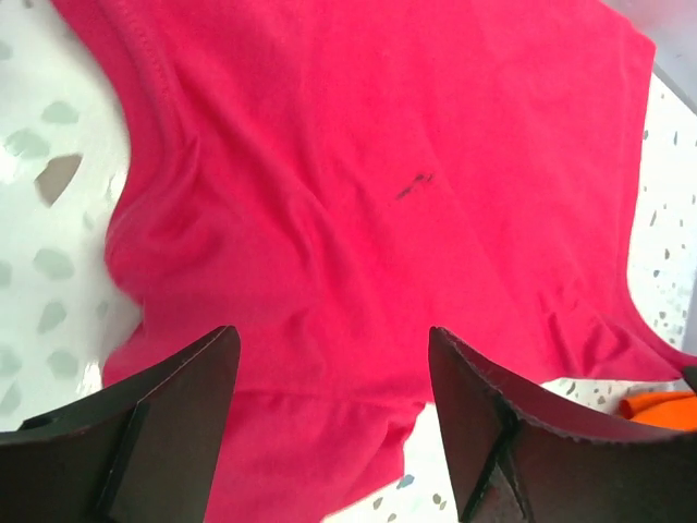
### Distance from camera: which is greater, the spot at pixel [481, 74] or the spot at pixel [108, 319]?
The spot at pixel [481, 74] is farther.

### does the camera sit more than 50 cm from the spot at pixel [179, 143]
No

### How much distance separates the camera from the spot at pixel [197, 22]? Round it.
I'd say 22 cm.

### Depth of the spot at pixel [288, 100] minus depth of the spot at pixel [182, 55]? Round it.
About 4 cm.

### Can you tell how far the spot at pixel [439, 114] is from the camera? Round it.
I'd estimate 32 cm.

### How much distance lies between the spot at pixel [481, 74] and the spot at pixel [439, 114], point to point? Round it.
Around 6 cm, point to point.

